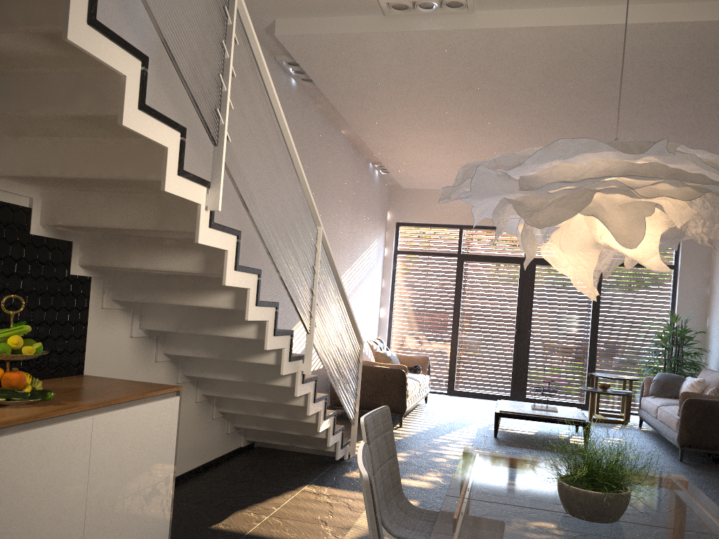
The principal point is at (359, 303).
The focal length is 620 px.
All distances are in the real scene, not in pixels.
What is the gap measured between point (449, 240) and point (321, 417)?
657 centimetres

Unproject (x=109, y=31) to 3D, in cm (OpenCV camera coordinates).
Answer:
(-82, -89, 203)

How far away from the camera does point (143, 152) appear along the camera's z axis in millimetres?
2514

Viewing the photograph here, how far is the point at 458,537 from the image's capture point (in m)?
1.82

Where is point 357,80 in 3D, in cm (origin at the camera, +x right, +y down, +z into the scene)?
(-2, -203, 564)

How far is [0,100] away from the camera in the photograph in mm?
2334

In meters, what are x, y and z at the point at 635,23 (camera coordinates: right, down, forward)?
(1.86, -1.89, 4.20)

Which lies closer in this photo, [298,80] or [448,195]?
[448,195]

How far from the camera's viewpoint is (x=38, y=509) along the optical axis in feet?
7.49

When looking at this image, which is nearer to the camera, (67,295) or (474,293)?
(67,295)

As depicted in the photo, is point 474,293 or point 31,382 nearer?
point 31,382

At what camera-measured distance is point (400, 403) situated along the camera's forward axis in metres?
7.29

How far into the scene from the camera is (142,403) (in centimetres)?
293

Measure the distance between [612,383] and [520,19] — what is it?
7180mm

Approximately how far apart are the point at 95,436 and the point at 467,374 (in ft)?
28.1

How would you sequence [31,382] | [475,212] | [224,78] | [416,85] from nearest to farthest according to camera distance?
[475,212] < [31,382] < [224,78] < [416,85]

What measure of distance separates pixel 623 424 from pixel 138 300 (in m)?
7.55

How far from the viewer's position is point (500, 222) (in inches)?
83.7

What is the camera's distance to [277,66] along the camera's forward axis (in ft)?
18.6

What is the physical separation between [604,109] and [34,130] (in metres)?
5.08

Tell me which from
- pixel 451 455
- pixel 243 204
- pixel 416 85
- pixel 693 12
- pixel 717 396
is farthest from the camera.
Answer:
pixel 717 396

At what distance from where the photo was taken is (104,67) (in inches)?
87.5

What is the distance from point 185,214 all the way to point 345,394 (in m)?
2.70
